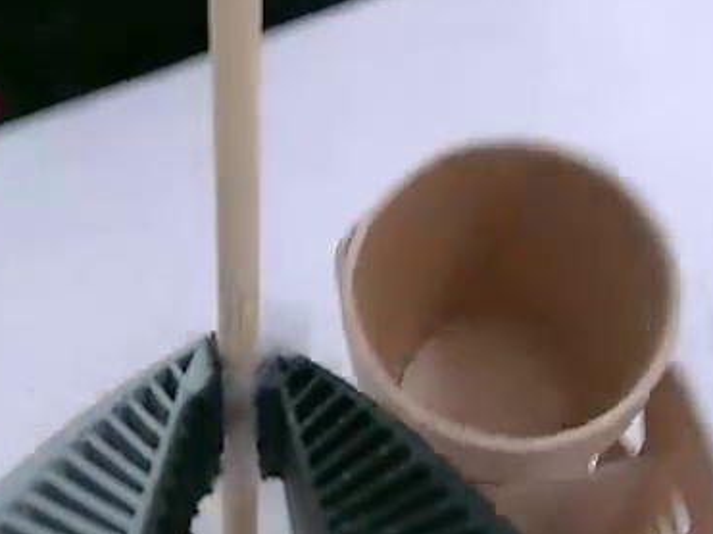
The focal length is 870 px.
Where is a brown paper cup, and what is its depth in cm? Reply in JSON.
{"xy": [508, 283], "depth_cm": 25.4}
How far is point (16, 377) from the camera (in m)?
0.424
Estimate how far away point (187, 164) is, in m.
0.478
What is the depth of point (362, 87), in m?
0.484
